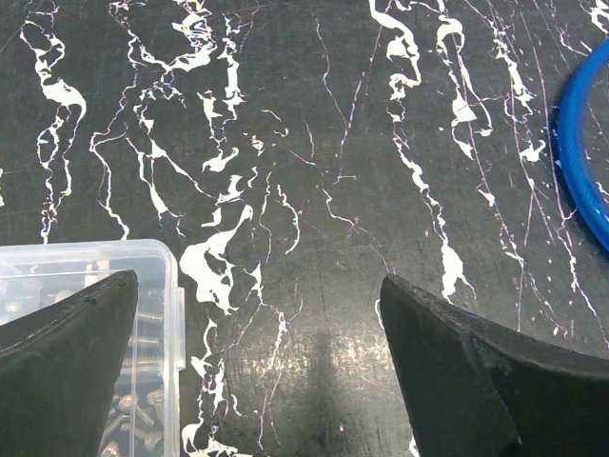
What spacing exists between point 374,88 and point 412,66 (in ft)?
0.12

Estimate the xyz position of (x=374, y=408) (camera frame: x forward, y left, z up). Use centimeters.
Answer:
(18.6, -3.1, -8.0)

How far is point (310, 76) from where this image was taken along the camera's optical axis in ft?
0.86

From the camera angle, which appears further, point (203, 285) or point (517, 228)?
point (517, 228)

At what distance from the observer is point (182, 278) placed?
196mm

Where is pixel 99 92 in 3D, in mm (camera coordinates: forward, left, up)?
(232, 121, 80)

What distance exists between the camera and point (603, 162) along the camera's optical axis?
0.27m

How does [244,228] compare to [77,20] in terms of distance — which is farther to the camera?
[77,20]

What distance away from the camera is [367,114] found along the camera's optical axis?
0.842ft

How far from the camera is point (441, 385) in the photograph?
103mm

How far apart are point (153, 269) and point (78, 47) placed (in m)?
0.17

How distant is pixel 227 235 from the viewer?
0.684 ft

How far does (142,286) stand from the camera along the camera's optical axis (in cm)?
16.6

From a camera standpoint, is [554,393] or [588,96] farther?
[588,96]

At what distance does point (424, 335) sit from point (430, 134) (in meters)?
0.17

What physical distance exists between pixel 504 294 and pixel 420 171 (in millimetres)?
79

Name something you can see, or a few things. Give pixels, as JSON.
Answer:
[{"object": "blue ring", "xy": [567, 142]}]

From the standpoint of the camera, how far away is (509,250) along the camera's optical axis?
23.2cm
